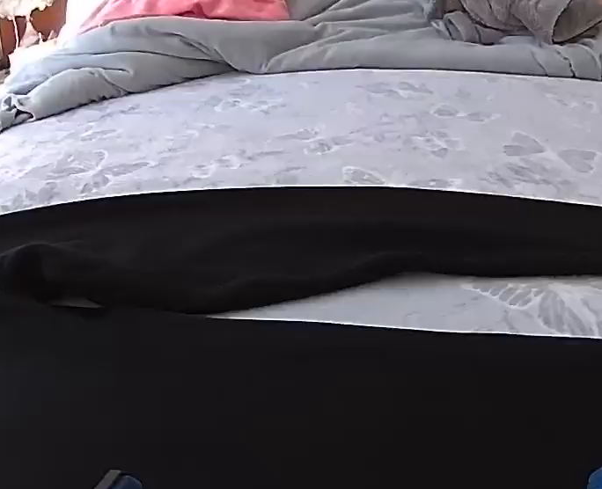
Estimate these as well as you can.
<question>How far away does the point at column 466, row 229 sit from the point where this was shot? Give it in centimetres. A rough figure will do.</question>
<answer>Around 43 centimetres</answer>
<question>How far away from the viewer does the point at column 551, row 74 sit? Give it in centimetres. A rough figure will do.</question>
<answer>Around 110 centimetres</answer>
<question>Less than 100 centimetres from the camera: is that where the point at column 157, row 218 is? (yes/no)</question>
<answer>Yes</answer>
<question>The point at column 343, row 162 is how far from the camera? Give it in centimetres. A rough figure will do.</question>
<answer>Around 62 centimetres</answer>
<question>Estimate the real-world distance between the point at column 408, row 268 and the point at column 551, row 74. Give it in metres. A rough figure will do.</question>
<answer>Around 0.94 metres</answer>
